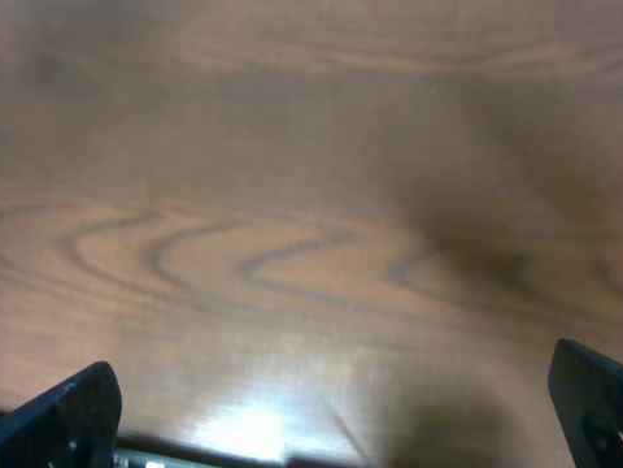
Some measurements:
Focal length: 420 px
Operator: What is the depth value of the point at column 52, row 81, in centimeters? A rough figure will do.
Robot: approximately 50 centimeters
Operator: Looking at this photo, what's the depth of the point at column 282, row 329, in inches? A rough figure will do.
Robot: approximately 15 inches
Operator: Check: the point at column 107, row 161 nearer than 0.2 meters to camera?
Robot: nope
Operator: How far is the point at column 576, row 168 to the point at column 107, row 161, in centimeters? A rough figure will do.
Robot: approximately 47 centimeters
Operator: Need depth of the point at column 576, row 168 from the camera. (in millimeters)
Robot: approximately 378 millimeters
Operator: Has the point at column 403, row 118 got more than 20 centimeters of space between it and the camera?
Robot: yep
